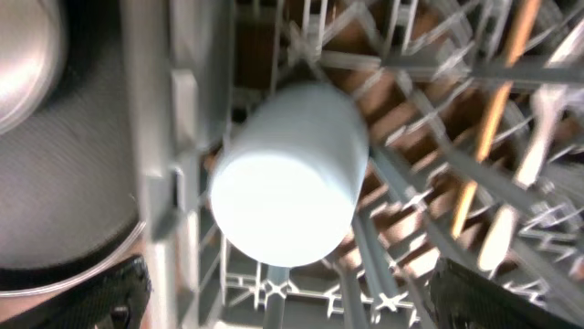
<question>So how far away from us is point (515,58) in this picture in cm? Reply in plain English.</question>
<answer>Around 16 centimeters.</answer>
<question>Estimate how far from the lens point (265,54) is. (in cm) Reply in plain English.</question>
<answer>About 18 centimeters from the camera.</answer>
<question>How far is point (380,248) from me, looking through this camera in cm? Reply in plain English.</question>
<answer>Estimated at 17 centimeters.</answer>
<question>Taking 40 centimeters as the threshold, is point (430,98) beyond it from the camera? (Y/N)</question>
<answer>N</answer>
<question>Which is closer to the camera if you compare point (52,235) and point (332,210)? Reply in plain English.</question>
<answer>Pretty sure it's point (332,210).</answer>
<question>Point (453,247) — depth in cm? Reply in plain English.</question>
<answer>It's about 18 centimeters away.</answer>
